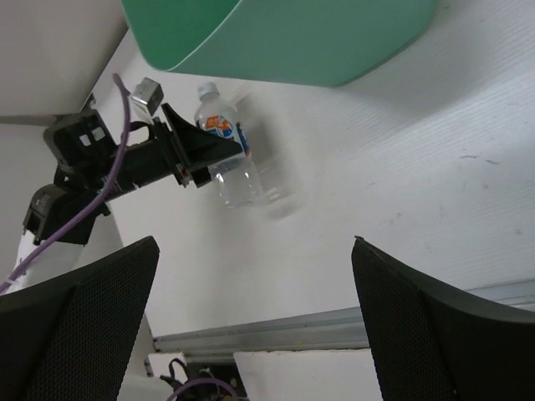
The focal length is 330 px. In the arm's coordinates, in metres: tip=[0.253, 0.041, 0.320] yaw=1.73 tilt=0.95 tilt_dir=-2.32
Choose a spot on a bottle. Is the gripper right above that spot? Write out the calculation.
Bottle: pixel (235, 175)
Spot straight below the gripper: (437, 182)
Gap right in the image ≈ -0.244 m
Gap up in the image ≈ -0.002 m
Image right, in the arm's axes = (cos(yaw), sin(yaw)) = (cos(1.73), sin(1.73)) = (-0.159, 0.987)
Image up, in the arm's axes = (-sin(yaw), cos(yaw)) = (-0.987, -0.159)
Move = gap right * image right + gap up * image up = -0.244 * (-0.159, 0.987) + (-0.002) * (-0.987, -0.159) = (0.041, -0.241) m
Target = tip + move = (0.253, 0.041) + (0.041, -0.241) = (0.294, -0.200) m
Distance to move = sqrt(0.041^2 + (-0.241)^2) = 0.244 m
Lined up (within 0.02 m)? 0.244 >= 0.02, so no
